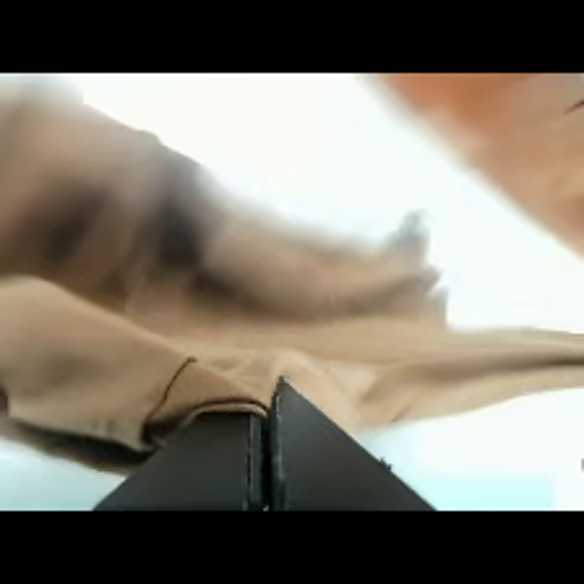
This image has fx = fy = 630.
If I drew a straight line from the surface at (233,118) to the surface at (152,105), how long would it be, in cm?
I get 8.0 centimetres.

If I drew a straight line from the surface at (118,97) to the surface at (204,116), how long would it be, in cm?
I get 7.8 centimetres.

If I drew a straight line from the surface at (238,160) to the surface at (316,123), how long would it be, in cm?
I get 11.7 centimetres.

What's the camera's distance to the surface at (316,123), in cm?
It's 59.0 centimetres away.

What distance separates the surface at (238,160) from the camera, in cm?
Somewhere near 51.1 centimetres.

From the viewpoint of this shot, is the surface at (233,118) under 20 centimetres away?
No.

